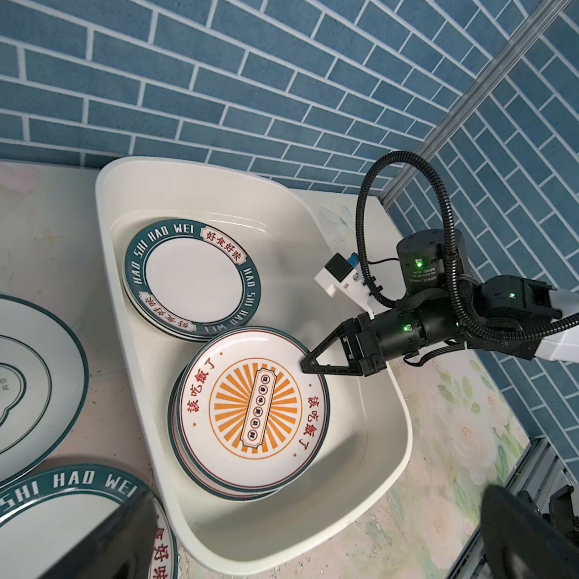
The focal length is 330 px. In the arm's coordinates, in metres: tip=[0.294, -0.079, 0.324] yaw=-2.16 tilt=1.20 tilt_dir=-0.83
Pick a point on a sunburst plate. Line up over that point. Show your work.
Sunburst plate: at (256, 401)
Going straight down, the gripper lands at: (134, 566)
Error right in the image ≈ 0.084 m
Error up in the image ≈ 0.153 m
Image right, in the arm's axes = (cos(yaw), sin(yaw)) = (cos(-2.16), sin(-2.16)) = (-0.556, -0.831)
Image up, in the arm's axes = (-sin(yaw), cos(yaw)) = (0.831, -0.556)
Move = error right × image right + error up × image up = 0.084 × (-0.556, -0.831) + 0.153 × (0.831, -0.556) = (0.080, -0.155) m
New position = tip + move = (0.294, -0.079) + (0.080, -0.155) = (0.374, -0.234) m
Length of the move = √(0.080² + (-0.155)²) = 0.174 m
Already lined up (within 0.02 m)? 0.174 ≥ 0.02, so no
